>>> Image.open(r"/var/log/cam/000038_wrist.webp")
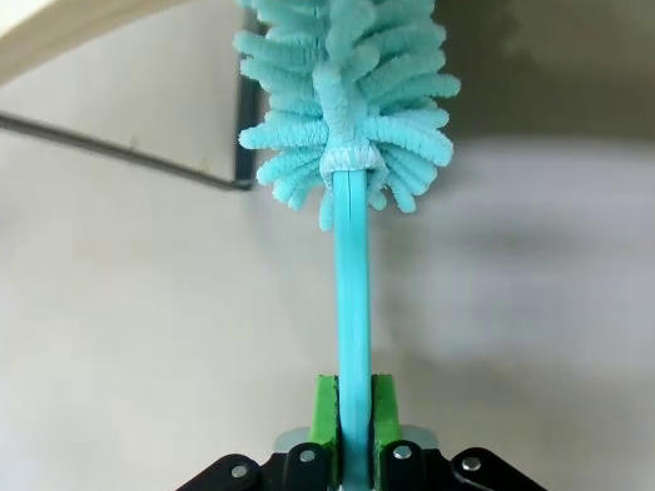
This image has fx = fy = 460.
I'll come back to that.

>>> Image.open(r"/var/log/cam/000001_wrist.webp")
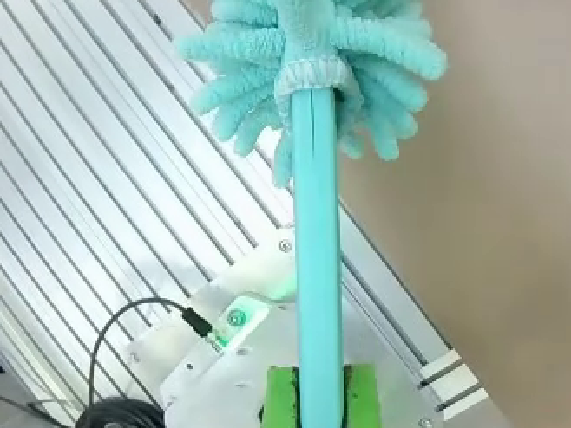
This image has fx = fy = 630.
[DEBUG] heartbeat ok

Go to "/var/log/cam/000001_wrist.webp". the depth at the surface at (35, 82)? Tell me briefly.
It's 583mm away.

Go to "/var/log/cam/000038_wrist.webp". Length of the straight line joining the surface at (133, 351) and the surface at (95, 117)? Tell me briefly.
roughly 174mm

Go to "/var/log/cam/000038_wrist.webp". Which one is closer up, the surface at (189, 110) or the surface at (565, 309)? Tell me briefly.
That would be the surface at (565, 309).

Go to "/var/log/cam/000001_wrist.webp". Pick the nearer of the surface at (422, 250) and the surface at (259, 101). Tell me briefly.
The surface at (259, 101) is nearer the lens.

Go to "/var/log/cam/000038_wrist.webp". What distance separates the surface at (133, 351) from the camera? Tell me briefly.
274mm, roughly.

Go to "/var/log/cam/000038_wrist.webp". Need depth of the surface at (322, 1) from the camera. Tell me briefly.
It's roughly 130mm from the lens.

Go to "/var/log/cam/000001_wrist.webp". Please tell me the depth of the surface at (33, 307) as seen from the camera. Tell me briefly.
Depth: 651mm.

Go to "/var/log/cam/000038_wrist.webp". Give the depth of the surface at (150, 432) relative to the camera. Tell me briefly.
About 267mm.

